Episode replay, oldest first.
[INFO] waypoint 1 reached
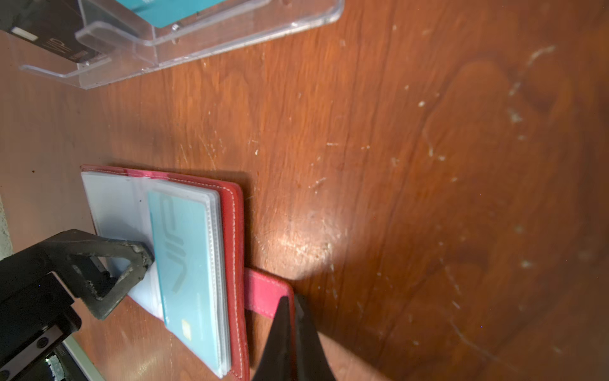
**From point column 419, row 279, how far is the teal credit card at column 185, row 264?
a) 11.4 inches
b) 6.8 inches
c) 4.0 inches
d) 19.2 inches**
c) 4.0 inches

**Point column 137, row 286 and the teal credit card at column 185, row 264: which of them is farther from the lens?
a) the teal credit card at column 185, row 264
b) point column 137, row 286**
b) point column 137, row 286

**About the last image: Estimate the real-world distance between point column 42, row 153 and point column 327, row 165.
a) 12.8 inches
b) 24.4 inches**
a) 12.8 inches

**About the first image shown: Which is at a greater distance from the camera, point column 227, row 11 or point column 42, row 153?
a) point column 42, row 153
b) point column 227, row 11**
a) point column 42, row 153

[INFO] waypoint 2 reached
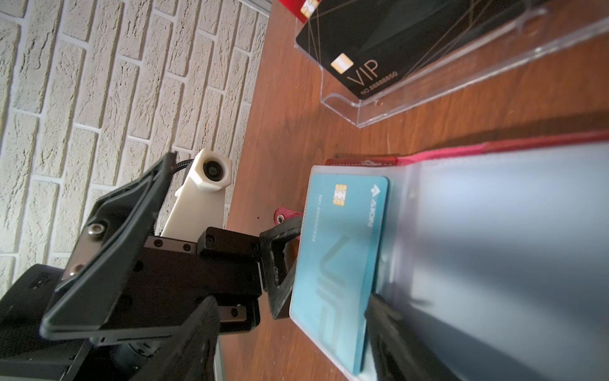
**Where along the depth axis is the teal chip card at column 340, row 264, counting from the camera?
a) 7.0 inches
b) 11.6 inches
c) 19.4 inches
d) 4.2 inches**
d) 4.2 inches

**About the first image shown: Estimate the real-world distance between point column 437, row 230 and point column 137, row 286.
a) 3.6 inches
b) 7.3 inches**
b) 7.3 inches

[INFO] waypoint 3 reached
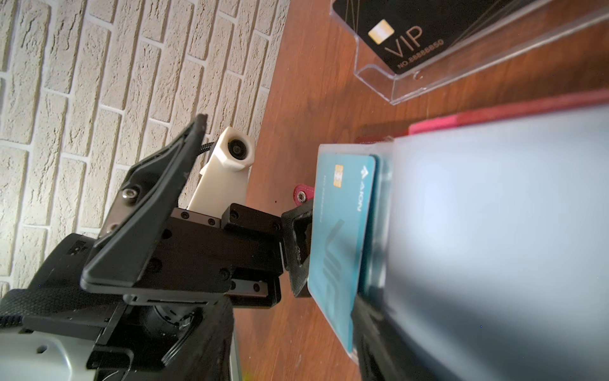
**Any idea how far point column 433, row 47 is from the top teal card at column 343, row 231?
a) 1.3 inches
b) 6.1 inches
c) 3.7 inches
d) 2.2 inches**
c) 3.7 inches

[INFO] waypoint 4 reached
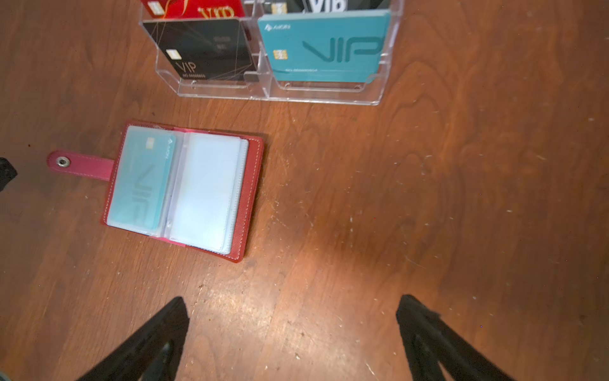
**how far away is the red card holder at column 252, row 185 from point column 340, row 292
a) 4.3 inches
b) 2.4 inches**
a) 4.3 inches

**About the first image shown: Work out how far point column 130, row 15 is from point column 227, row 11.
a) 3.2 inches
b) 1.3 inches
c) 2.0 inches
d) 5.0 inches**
c) 2.0 inches

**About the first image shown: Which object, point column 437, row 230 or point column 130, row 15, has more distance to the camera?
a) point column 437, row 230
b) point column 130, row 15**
b) point column 130, row 15

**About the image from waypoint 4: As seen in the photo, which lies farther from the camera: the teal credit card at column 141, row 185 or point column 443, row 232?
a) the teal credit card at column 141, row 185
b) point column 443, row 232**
a) the teal credit card at column 141, row 185

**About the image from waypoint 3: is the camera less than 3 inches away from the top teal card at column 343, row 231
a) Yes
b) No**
b) No

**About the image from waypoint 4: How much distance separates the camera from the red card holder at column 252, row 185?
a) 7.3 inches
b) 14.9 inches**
a) 7.3 inches

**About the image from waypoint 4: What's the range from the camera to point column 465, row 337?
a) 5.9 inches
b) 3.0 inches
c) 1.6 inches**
a) 5.9 inches

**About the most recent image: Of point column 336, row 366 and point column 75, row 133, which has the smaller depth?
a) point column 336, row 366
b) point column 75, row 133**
a) point column 336, row 366

